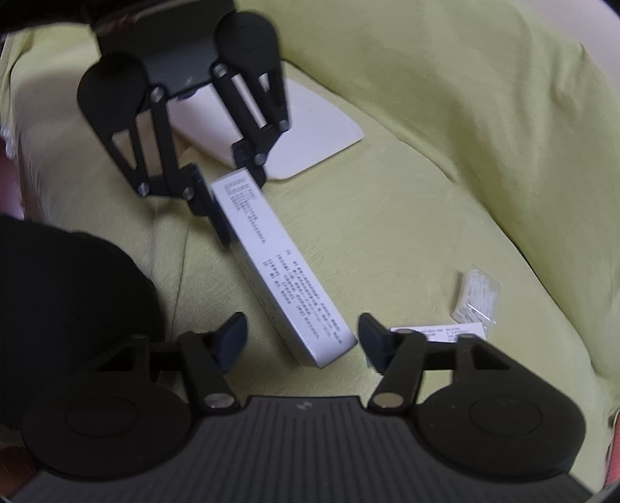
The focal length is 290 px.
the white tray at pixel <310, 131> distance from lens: 14.7 in.
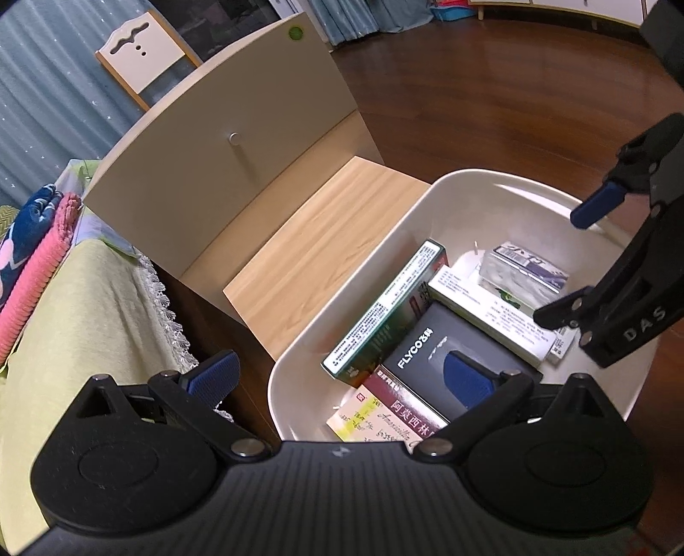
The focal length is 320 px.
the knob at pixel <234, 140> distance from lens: 14.9 in.
